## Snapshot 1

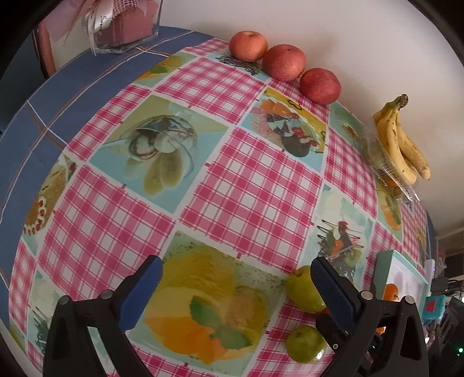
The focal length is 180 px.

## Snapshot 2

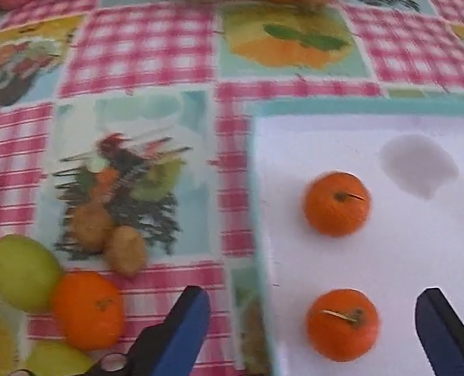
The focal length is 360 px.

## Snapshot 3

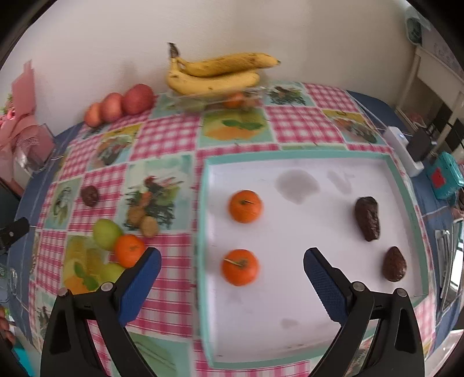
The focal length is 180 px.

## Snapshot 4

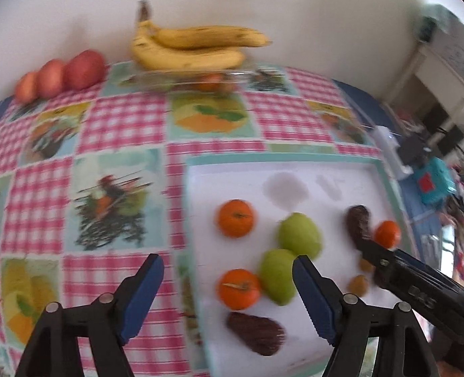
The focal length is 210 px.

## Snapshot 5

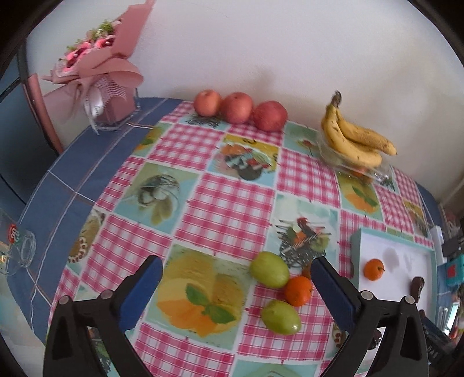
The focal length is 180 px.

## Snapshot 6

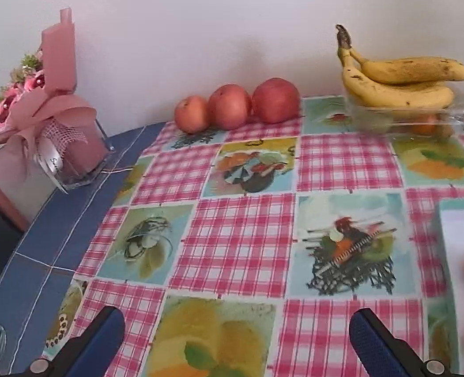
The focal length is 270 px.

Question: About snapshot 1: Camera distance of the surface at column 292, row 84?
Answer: Roughly 27.0 centimeters.

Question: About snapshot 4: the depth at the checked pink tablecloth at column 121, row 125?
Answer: Roughly 23.8 centimeters.

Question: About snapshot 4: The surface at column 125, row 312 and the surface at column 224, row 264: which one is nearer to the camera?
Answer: The surface at column 125, row 312.

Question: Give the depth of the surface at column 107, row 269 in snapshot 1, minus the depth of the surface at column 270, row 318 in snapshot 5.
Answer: -4.6 centimeters.

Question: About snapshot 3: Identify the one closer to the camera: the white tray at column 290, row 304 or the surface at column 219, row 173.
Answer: The white tray at column 290, row 304.

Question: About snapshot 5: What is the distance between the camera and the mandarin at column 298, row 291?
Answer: Roughly 17.8 centimeters.

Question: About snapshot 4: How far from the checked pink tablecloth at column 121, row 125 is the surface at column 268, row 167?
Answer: Roughly 19.9 centimeters.

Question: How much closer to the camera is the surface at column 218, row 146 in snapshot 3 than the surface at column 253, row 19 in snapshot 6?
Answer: 15.0 centimeters.

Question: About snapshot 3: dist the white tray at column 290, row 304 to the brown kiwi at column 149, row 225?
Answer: Roughly 17.9 centimeters.

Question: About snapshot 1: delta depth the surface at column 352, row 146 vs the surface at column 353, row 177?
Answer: Roughly 3.6 centimeters.

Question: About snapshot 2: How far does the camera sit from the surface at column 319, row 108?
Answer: Roughly 21.2 centimeters.

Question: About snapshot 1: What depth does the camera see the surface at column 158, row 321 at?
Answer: Roughly 11.7 centimeters.

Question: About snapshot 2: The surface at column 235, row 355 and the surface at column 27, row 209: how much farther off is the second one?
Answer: Roughly 4.0 centimeters.

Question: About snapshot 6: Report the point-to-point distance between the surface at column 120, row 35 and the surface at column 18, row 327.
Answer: Roughly 58.1 centimeters.

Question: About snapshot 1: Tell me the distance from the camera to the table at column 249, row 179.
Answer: Roughly 17.8 centimeters.

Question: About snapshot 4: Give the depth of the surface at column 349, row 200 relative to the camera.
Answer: Roughly 25.0 centimeters.

